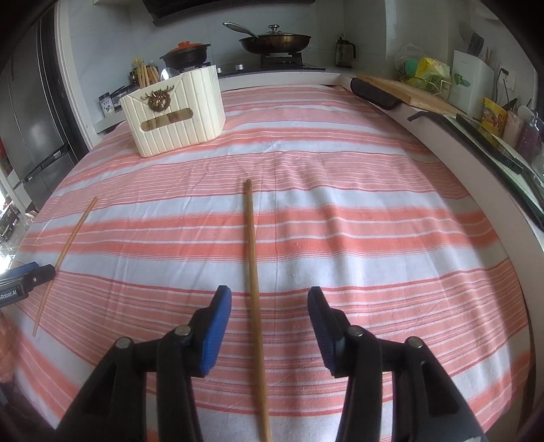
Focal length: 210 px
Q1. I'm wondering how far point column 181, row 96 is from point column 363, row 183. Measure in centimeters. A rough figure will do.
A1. 28

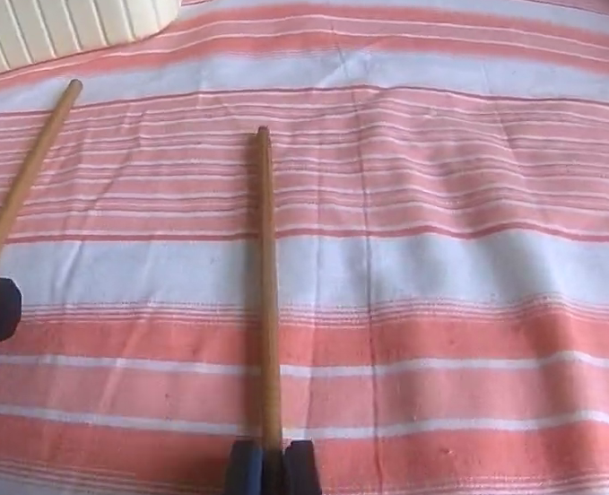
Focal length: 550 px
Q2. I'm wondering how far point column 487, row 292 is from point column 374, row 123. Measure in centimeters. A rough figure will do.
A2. 9

